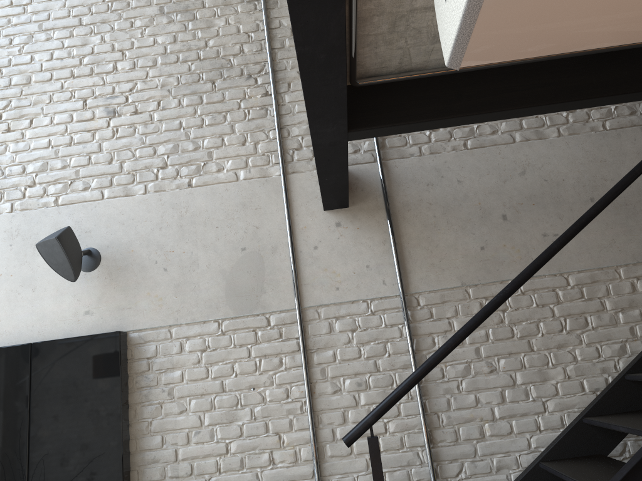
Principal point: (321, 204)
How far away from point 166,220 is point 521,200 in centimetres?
204

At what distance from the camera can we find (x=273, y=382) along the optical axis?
9.64ft

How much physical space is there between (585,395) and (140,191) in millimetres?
2681

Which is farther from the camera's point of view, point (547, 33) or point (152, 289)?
point (152, 289)

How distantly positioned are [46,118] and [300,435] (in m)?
2.43

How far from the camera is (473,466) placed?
2767 mm

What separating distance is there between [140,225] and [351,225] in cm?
123

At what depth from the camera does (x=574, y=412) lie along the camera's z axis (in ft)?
9.25

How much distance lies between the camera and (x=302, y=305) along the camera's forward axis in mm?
3040

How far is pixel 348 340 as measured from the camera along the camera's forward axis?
9.76 feet

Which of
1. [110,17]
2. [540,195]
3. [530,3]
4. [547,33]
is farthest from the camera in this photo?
[110,17]

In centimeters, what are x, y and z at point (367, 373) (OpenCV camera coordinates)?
(25, 89, 293)

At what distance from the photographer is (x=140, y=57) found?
11.7 ft

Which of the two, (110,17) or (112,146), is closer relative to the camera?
(112,146)

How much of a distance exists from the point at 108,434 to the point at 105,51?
2302 mm

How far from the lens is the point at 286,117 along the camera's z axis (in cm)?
337

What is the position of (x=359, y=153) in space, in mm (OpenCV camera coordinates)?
(228, -301, 3287)

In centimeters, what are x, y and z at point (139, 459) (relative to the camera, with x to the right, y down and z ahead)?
(-94, 132, 286)

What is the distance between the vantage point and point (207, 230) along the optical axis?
3.19 m

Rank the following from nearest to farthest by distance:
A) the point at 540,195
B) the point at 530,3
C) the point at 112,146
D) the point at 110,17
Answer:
the point at 530,3 → the point at 540,195 → the point at 112,146 → the point at 110,17

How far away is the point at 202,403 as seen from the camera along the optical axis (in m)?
2.92

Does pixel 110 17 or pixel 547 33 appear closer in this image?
pixel 547 33

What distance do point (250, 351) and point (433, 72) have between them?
1.75m
